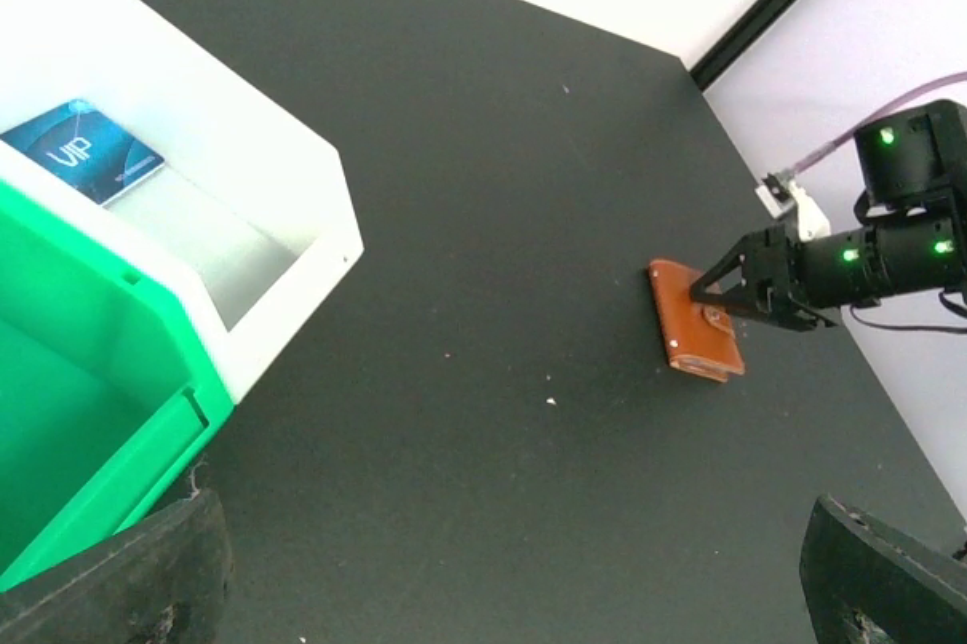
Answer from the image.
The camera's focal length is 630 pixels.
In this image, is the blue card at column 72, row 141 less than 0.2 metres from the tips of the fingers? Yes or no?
No.
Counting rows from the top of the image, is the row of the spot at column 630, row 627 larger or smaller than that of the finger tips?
Larger.
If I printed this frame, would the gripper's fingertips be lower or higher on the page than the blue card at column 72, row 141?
Lower.
